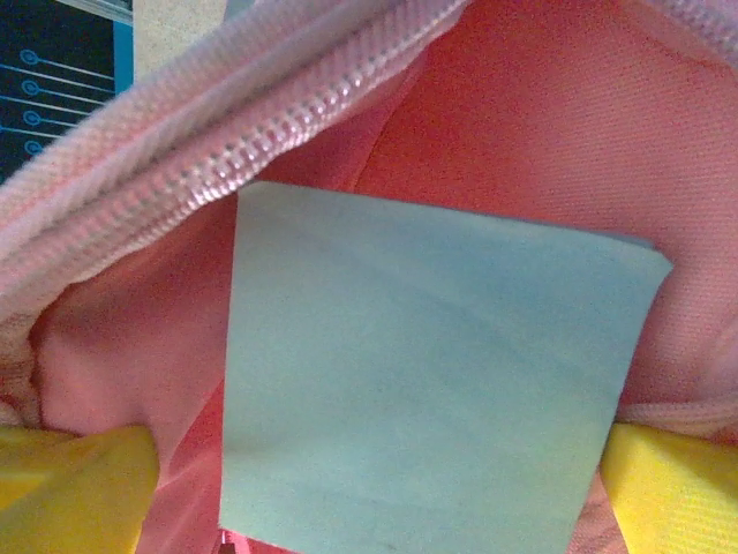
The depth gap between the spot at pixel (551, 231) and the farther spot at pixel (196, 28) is 0.37m.
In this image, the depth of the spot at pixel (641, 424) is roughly 0.09m.
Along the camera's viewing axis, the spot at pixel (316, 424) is 0.09m out.
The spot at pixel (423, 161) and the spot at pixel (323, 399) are 0.05m apart.
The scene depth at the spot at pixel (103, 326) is 0.08m.
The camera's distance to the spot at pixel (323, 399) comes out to 0.09m.
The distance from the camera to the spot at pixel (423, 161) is 0.09m.
